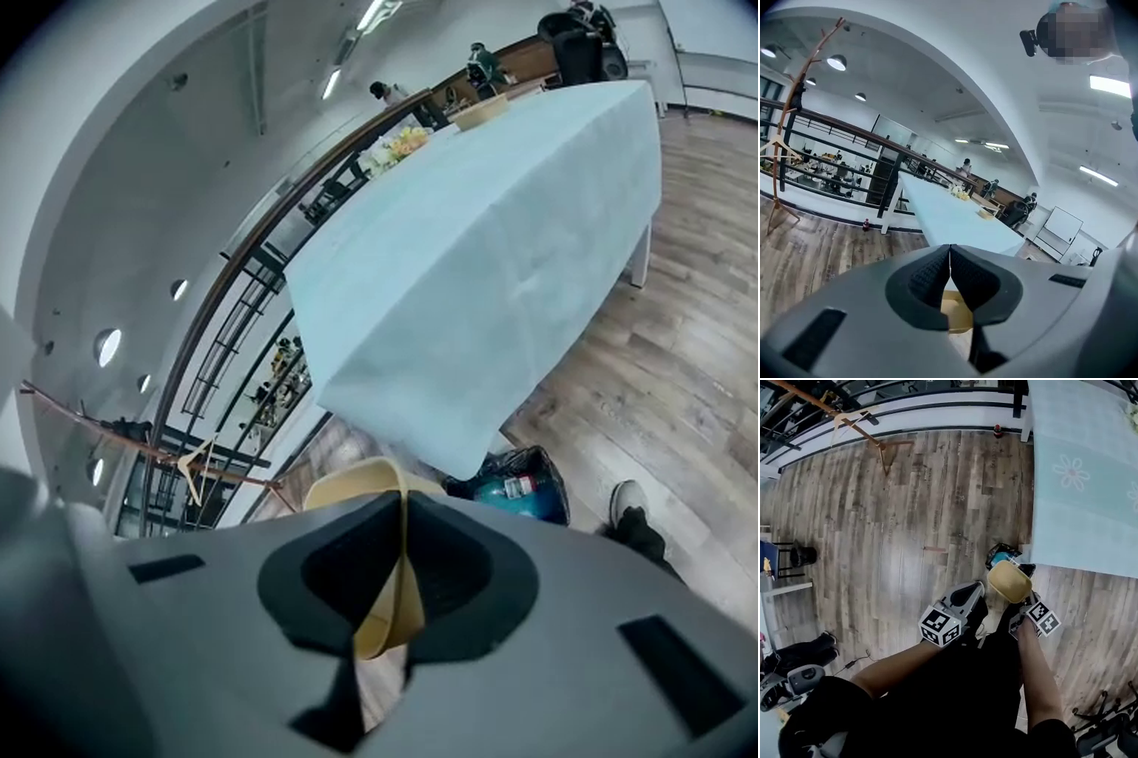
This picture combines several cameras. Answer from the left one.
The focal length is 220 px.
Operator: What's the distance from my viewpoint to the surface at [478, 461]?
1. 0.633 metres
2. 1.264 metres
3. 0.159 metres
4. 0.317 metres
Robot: 4
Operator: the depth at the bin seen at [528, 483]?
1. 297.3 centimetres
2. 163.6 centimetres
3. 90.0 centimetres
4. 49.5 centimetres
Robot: 4
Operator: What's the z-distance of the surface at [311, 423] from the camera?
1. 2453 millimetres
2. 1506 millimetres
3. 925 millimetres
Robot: 2
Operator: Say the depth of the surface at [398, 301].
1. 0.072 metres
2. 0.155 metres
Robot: 2
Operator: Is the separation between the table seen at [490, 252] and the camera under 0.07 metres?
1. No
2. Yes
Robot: 1
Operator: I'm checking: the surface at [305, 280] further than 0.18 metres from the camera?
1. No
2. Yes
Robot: 2
